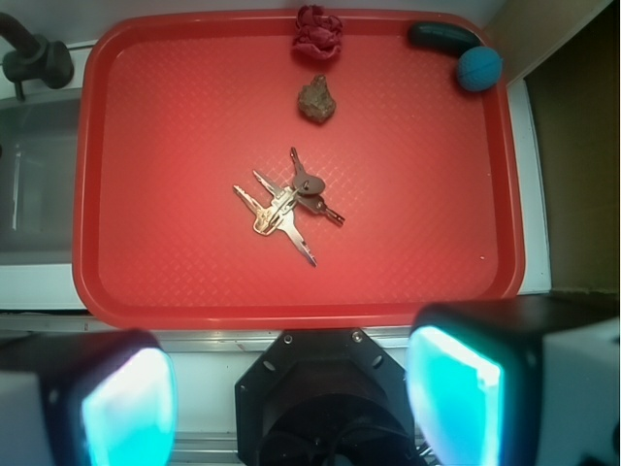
Seen from the camera, the brown rock at column 316, row 99 lies at a depth of 28.3 centimetres.
distance from the red paper at column 318, row 31 to the spot at pixel column 209, row 404 is roughly 35.3 centimetres
The red-orange tray at column 175, row 233 has a depth from the camera of 29.7 centimetres.
Looking through the camera, the red paper at column 318, row 31 is about 28.3 centimetres away.
Looking through the camera, the blue ball at column 480, row 68 is about 28.0 centimetres away.
The camera sees the spot at pixel column 209, row 404 at a depth of 28.5 centimetres.
As the crow flies, the brown rock at column 316, row 99 to the blue ball at column 480, row 68 is 15.5 centimetres.
